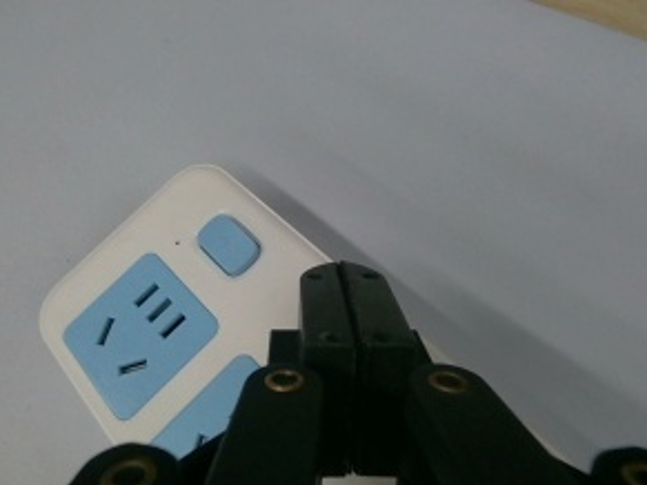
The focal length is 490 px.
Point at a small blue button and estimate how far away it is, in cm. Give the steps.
Position in the image: (227, 243)
Edge pixels: (213, 260), (243, 230)
Size in pixels = sqrt((243 - 213)^2 + (260 - 230)^2) = 42 px
Real size: about 1.1 cm
Distance = focal length * real size / size in pixels = 490 * 1.1 / 42 = 12.8 cm
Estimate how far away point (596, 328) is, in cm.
12.8
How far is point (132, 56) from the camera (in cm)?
21.4
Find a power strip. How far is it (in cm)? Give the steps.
Position in the image: (163, 312)
Edge pixels: (93, 412), (265, 205)
Size in pixels = sqrt((265 - 93)^2 + (412 - 205)^2) = 269 px
Real size: about 6.9 cm
Distance = focal length * real size / size in pixels = 490 * 6.9 / 269 = 12.6 cm
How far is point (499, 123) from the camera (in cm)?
15.7
